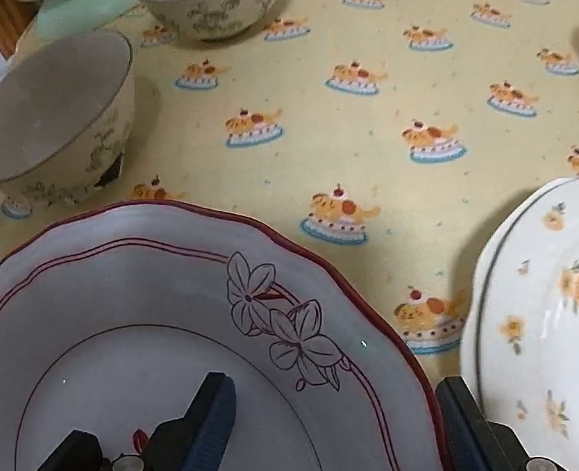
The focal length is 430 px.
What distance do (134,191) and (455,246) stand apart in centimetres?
19.8

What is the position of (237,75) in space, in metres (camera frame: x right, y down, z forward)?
(-0.040, -0.120, 0.305)

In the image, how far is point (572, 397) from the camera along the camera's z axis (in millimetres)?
158

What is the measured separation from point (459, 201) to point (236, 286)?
0.167 m

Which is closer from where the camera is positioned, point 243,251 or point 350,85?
point 243,251

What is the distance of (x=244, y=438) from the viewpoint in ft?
0.379

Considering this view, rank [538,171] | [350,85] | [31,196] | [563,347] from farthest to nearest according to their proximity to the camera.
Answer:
1. [350,85]
2. [538,171]
3. [31,196]
4. [563,347]

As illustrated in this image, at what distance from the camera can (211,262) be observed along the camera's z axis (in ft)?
0.382

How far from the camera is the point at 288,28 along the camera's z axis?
33.0cm

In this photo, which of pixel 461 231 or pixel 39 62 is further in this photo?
pixel 39 62

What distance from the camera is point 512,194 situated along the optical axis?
232mm

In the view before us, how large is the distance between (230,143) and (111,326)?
0.169 m

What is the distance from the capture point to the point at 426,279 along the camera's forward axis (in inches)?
8.39

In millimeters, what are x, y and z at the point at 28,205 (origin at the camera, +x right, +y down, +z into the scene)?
(-193, -26, 274)

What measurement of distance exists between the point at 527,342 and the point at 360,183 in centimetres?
13.2

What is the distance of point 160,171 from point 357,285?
0.481 ft

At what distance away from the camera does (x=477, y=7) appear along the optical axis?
331 millimetres

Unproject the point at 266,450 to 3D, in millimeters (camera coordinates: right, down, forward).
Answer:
(-8, 62, 113)

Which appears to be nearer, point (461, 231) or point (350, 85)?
point (461, 231)

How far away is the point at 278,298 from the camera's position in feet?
0.359

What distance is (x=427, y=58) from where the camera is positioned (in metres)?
0.297

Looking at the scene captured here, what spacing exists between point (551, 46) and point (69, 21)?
478mm

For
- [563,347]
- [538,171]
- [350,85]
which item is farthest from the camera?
[350,85]
